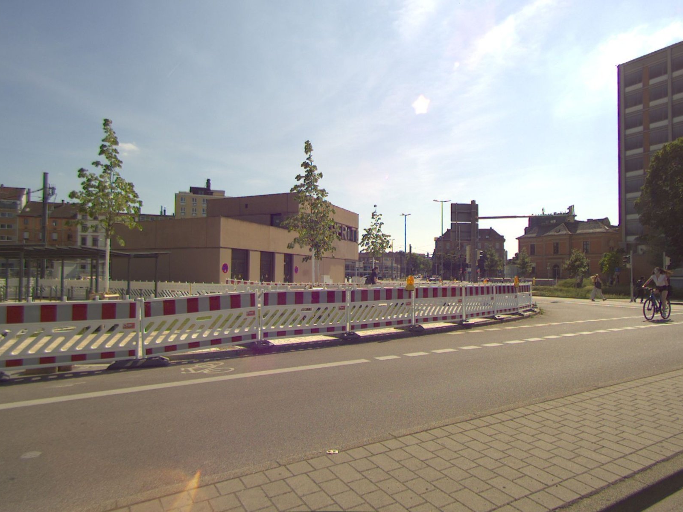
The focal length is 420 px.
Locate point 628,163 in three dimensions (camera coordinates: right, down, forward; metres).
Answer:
(49.90, -15.54, 74.55)

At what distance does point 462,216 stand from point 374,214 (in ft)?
18.9

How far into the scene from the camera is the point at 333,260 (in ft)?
126

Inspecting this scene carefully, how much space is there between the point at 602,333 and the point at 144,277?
1994 cm

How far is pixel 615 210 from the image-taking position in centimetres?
7577

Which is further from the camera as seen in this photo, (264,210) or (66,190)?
(264,210)

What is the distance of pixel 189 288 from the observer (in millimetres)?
20451

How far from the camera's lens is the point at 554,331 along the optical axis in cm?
1043

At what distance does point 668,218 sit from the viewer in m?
44.9

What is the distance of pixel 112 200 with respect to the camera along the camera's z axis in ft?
39.7

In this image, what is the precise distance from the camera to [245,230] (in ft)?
86.2

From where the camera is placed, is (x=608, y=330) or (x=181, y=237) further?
(x=181, y=237)

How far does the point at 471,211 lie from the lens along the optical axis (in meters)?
27.4

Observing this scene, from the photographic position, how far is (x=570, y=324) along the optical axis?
12.0 m

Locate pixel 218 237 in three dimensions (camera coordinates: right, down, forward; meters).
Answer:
(-7.03, -1.03, 23.92)

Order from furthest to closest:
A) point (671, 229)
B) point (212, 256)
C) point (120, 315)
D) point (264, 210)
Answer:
point (671, 229) > point (264, 210) > point (212, 256) > point (120, 315)

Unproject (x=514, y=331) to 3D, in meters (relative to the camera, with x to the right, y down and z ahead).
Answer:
(4.24, 1.79, 10.44)

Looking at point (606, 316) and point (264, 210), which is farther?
point (264, 210)

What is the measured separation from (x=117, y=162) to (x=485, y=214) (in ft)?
72.9

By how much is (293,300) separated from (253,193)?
2661cm

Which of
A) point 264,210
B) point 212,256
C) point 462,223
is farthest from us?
point 264,210

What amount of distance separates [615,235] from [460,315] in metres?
78.0

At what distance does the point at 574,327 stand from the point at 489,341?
131 inches
